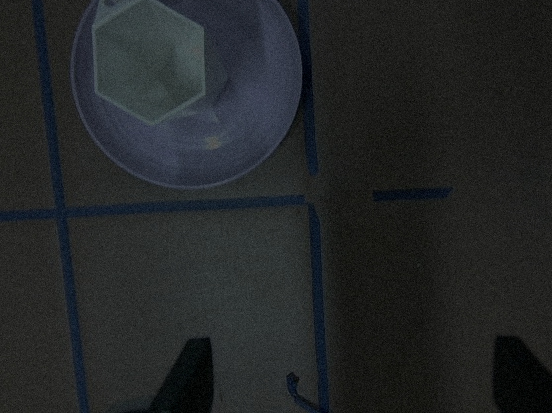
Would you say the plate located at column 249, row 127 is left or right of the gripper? Left.
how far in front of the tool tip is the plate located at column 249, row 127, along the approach Around 10.3 in forward.
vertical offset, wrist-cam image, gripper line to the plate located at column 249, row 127 3.0 in up relative to the gripper axis.
